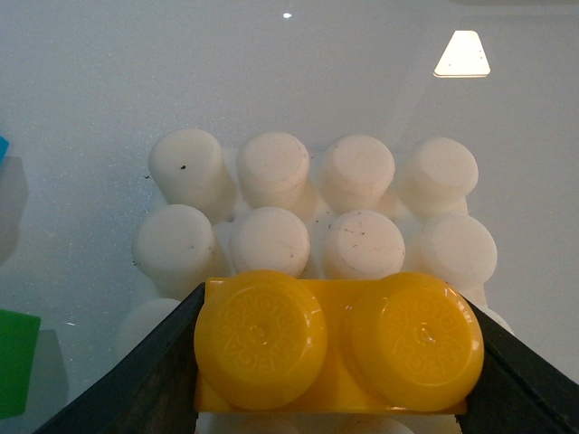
(1) Identify the one closer to the camera: the yellow block at [334, 341] or the green brick at [15, 363].
Solution: the yellow block
(2) Estimate the real-world distance between the green brick at [15, 363] and the yellow block at [334, 341].
Solution: 9.8 cm or so.
(3) the camera and the spot at pixel [390, 234] less than 5 cm apart? Yes or no?
Solution: No.
(4) Distance between the spot at pixel [343, 344] and the spot at pixel [300, 151] please
Solution: That's roughly 7.1 cm.
(5) What's the range from the camera to the spot at pixel [206, 251]?
Solution: Somewhere near 11.3 cm.
